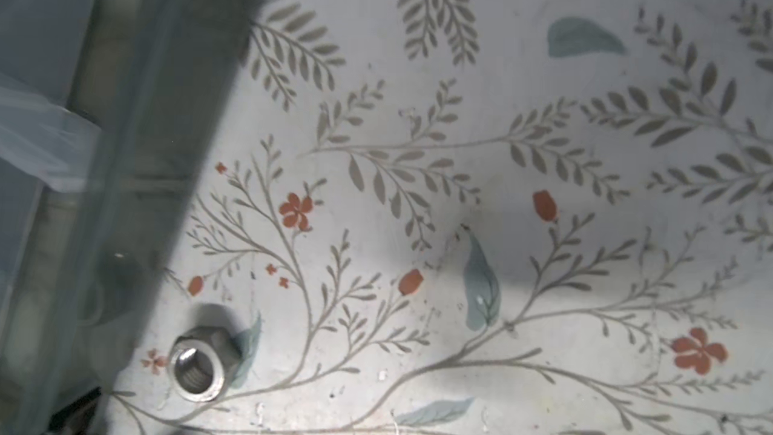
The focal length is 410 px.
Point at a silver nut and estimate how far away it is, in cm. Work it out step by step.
Pixel: (203, 355)
Edge pixels: (172, 379), (236, 348)
Apparent size = sqrt((236 - 172)^2 + (379 - 348)^2) = 71 px
True size ≈ 2.6 cm
Depth = focal length * true size / apparent size = 410 * 2.6 / 71 = 15.0 cm
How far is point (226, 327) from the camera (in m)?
0.16
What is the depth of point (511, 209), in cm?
13.5
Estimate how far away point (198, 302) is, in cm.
16.2
